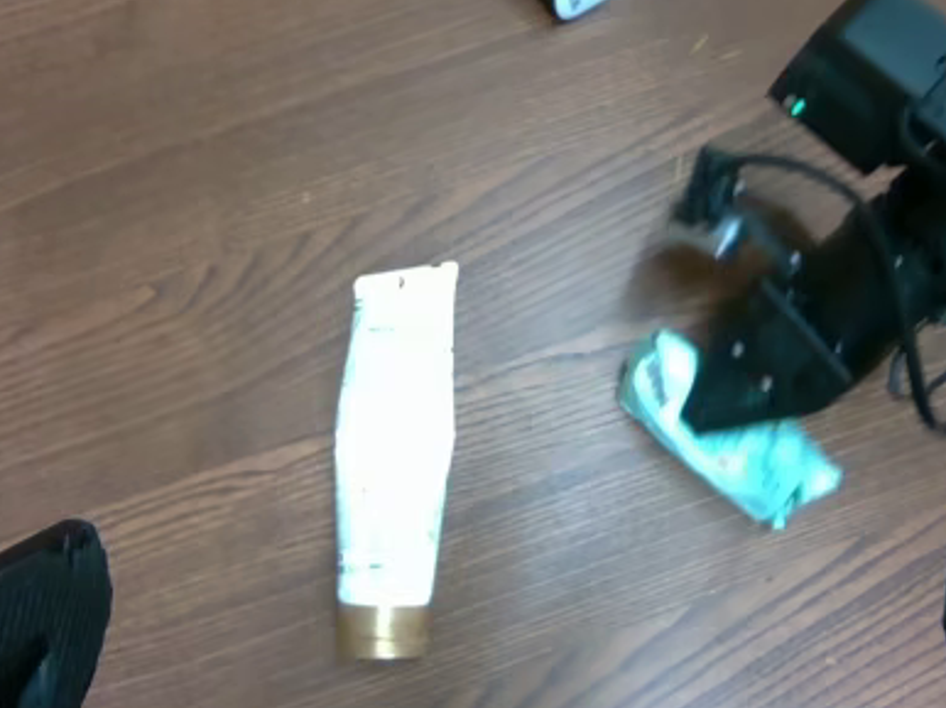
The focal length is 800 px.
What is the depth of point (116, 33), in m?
0.553
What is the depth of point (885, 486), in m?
0.463
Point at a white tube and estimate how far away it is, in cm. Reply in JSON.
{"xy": [395, 398], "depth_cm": 44.7}
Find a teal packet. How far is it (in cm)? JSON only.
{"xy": [760, 464], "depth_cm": 43.8}
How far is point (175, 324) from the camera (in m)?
0.494
